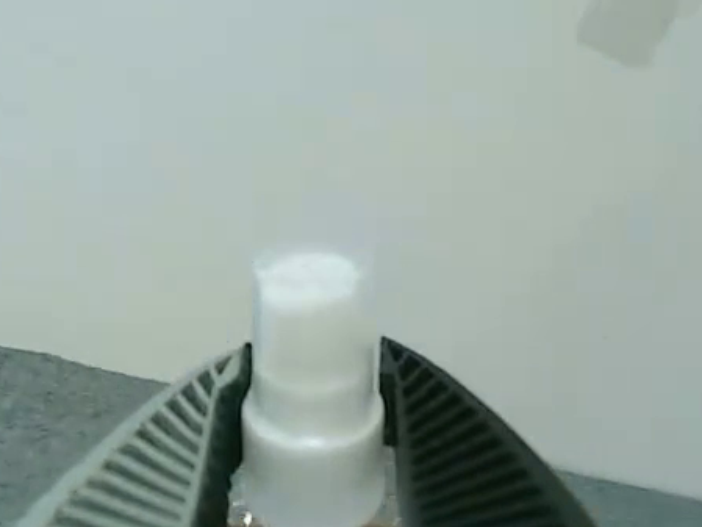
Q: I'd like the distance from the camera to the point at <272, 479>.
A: 119 mm
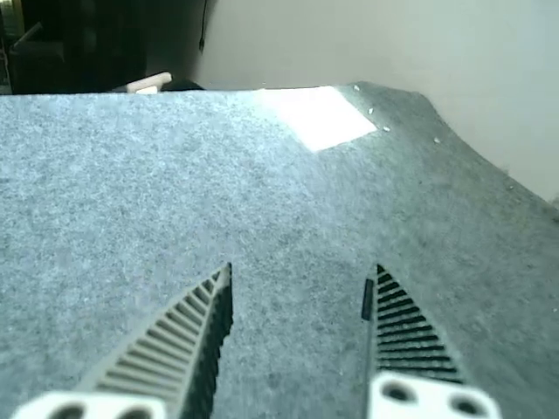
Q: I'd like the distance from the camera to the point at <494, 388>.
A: 250 mm
